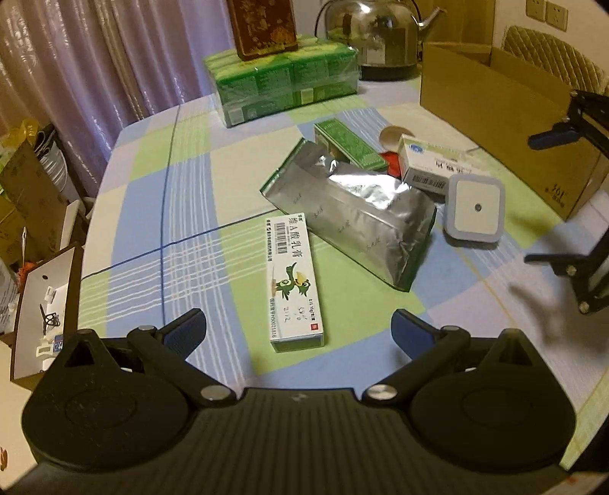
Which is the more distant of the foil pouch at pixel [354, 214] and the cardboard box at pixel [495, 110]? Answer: The cardboard box.
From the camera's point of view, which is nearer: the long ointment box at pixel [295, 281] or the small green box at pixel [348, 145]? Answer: The long ointment box.
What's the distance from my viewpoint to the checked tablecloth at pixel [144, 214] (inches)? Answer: 13.5 inches.
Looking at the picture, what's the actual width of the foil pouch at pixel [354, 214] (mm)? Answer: 81 millimetres.
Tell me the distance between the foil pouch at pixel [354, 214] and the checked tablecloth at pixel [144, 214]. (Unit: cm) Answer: 27.7 centimetres.
